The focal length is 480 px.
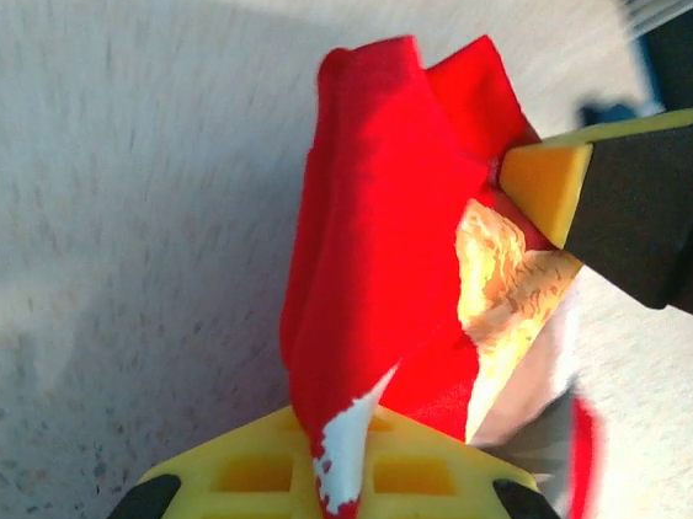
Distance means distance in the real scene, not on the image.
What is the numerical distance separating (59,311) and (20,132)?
7.0 cm

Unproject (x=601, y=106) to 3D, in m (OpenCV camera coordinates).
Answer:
(0.244, -0.147, 0.462)

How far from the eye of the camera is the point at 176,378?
19.2cm

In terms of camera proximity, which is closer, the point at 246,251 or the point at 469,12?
the point at 246,251

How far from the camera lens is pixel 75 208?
0.594 ft

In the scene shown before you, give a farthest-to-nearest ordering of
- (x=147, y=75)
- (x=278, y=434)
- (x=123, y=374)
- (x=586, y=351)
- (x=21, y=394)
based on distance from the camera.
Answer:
(x=586, y=351) → (x=147, y=75) → (x=123, y=374) → (x=21, y=394) → (x=278, y=434)

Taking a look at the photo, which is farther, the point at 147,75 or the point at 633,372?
the point at 633,372

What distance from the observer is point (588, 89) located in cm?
48.3

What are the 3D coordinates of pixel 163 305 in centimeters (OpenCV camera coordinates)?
(-7.5, 1.9, 19.4)

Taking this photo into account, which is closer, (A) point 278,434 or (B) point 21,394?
(A) point 278,434

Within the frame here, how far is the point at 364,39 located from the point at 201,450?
0.939ft

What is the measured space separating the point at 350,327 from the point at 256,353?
6.19 inches

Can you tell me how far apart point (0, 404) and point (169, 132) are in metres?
0.12

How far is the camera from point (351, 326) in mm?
67

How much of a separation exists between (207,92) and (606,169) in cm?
17.4

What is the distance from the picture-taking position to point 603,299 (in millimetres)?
413

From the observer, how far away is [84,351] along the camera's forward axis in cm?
17.4

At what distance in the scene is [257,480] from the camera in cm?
7.2

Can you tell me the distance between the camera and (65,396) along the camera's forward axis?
167 mm

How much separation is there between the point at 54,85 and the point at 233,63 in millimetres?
85

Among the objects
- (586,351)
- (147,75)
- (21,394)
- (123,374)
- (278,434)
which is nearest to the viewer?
(278,434)

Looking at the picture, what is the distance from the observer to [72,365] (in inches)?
6.72

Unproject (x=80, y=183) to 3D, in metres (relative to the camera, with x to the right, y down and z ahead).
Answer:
(-0.105, -0.030, 0.184)
